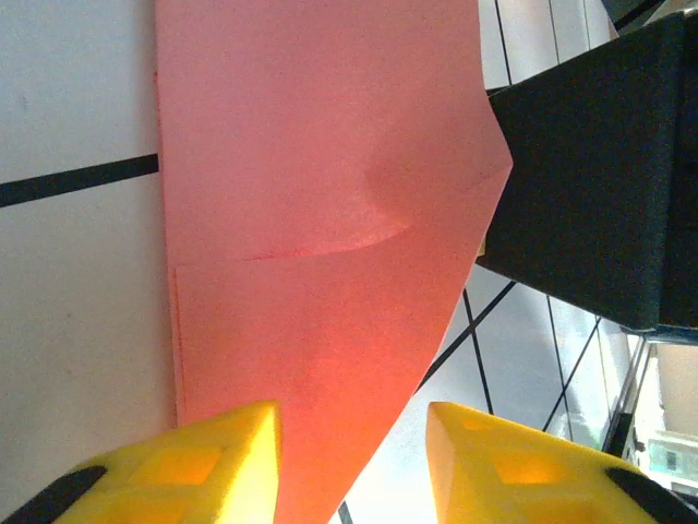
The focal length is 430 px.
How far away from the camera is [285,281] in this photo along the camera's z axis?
0.117m

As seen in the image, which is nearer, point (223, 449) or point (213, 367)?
point (223, 449)

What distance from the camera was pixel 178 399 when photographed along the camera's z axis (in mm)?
97

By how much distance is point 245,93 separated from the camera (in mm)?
113

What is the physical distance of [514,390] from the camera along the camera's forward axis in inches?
9.17

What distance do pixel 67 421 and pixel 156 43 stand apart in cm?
8.2

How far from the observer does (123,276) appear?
3.55 inches

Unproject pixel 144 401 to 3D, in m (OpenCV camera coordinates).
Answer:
(-0.044, 0.029, 0.092)

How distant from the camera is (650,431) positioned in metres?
0.489

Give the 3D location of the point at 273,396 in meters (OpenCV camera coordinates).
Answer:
(-0.019, 0.035, 0.113)

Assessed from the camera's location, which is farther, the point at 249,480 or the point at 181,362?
the point at 181,362

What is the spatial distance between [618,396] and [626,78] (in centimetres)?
43.4

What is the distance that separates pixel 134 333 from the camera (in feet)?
0.300

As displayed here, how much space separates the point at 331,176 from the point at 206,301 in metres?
0.050

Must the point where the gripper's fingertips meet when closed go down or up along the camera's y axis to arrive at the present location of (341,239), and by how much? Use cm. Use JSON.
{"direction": "up", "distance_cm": 4.1}

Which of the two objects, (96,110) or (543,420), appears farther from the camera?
(543,420)

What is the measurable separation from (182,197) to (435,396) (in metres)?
0.127

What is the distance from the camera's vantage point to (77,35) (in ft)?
0.280

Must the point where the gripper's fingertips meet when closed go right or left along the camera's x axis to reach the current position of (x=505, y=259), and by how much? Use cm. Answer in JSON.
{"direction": "right", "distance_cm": 3.3}

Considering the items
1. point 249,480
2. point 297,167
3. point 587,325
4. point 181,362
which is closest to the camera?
point 249,480

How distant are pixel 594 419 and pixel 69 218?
395mm

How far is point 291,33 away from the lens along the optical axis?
0.122 meters

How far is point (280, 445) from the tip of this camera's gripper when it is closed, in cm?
1.7

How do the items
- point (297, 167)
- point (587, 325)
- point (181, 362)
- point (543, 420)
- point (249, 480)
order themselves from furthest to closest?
1. point (587, 325)
2. point (543, 420)
3. point (297, 167)
4. point (181, 362)
5. point (249, 480)

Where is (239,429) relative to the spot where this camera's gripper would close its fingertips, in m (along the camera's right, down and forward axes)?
(-0.021, -0.005, -0.017)

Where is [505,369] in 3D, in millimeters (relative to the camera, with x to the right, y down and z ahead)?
(83, 55, 226)
